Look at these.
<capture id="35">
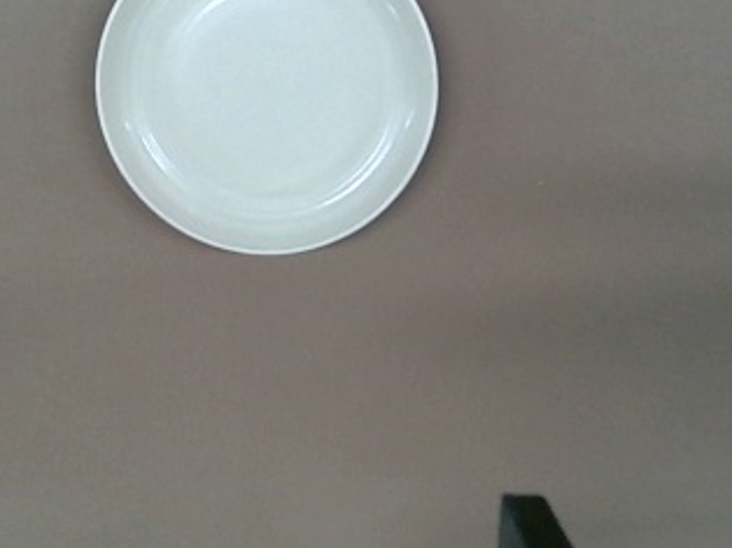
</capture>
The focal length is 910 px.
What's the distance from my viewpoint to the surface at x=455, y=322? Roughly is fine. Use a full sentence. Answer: The camera is separated from the surface at x=455, y=322 by 592 mm.
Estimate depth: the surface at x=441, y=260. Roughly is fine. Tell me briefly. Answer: The depth of the surface at x=441, y=260 is 578 mm.
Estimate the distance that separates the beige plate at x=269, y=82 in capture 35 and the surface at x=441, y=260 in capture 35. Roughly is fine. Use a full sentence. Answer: The beige plate at x=269, y=82 in capture 35 and the surface at x=441, y=260 in capture 35 sit about 156 mm from each other.
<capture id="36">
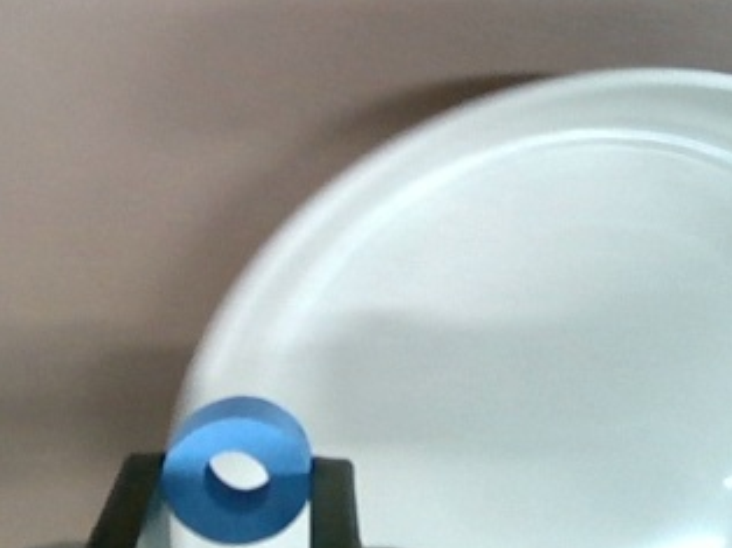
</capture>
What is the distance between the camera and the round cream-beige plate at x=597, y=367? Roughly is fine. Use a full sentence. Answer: The round cream-beige plate at x=597, y=367 sits 229 mm from the camera.
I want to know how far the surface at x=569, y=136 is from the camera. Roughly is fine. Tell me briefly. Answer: The depth of the surface at x=569, y=136 is 198 mm.
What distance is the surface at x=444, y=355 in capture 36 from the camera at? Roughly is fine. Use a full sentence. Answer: Looking through the camera, the surface at x=444, y=355 in capture 36 is about 221 mm away.
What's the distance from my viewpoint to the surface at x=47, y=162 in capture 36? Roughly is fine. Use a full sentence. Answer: Relative to the camera, the surface at x=47, y=162 in capture 36 sits at a depth of 198 mm.
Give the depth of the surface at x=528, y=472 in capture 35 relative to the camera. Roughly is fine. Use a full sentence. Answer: The depth at the surface at x=528, y=472 in capture 35 is 628 mm.
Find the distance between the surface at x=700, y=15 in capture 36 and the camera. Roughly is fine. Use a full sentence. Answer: In camera coordinates, the surface at x=700, y=15 in capture 36 has a depth of 206 mm.
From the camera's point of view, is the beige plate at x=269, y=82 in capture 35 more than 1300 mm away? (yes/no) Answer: no
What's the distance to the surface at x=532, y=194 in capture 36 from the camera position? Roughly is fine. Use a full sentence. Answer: The z-distance from the camera to the surface at x=532, y=194 in capture 36 is 207 mm.
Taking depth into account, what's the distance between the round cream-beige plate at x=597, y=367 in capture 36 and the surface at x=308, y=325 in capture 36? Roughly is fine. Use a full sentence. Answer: The surface at x=308, y=325 in capture 36 lies at a distance from the round cream-beige plate at x=597, y=367 in capture 36 of about 74 mm.
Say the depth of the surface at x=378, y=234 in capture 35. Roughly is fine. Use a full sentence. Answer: The z-distance from the camera to the surface at x=378, y=234 in capture 35 is 571 mm.
